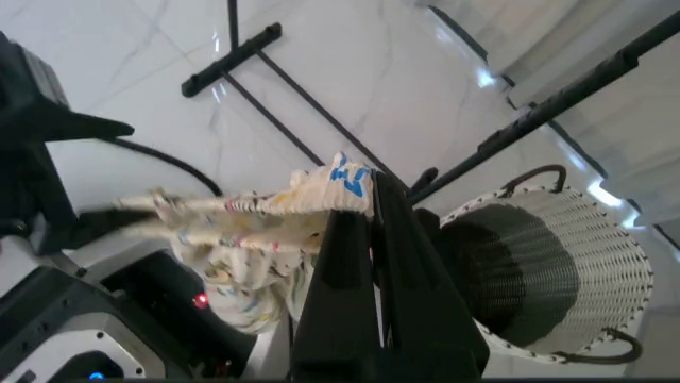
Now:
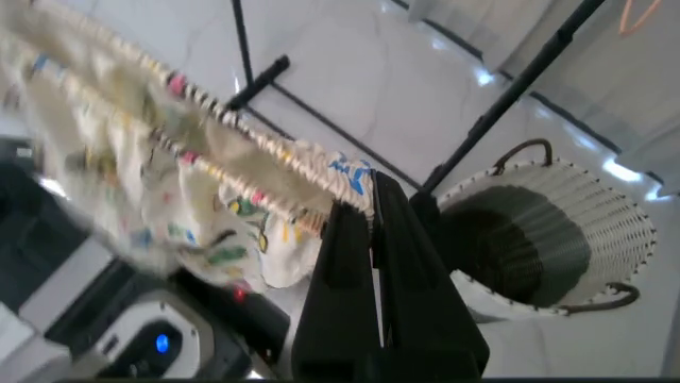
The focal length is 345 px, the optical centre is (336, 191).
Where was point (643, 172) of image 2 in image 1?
[625, 199]
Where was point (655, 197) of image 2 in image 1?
[631, 225]
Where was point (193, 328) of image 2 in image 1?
[139, 365]
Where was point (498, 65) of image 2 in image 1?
[502, 69]
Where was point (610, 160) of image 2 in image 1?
[596, 183]
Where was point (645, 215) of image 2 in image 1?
[644, 256]
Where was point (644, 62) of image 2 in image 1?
[651, 89]
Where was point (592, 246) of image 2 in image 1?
[582, 277]
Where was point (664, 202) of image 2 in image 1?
[640, 231]
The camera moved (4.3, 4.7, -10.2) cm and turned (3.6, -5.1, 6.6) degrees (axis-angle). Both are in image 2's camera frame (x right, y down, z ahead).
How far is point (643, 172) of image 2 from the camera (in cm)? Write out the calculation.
In image 1: (625, 199)
Lens distortion: small
Corrected for the turn = (625, 199) rotated by (-3.6, 5.1, -6.6) degrees = (682, 184)
Parallax in x = 682 − 643 = 39 px
Pixels from centre = 682 − 336 = 346 px
Depth = (focal length × move right − pixels from centre × move ahead) ÷ parallax = (345 × 4.3 − 346 × (-10.2)) ÷ 39 = (1483.5 − (-3529.2)) ÷ 39 = 5012.7 ÷ 39 = 128.5 cm
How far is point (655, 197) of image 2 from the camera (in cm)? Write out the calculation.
In image 1: (631, 225)
Lens distortion: small
Corrected for the turn = (631, 225) rotated by (-3.6, 5.1, -6.6) degrees = (694, 212)
Parallax in x = 694 − 655 = 39 px
Pixels from centre = 694 − 336 = 358 px
Depth = (focal length × move right − pixels from centre × move ahead) ÷ parallax = (345 × 4.3 − 358 × (-10.2)) ÷ 39 = (1483.5 − (-3651.6)) ÷ 39 = 5135.1 ÷ 39 = 131.7 cm
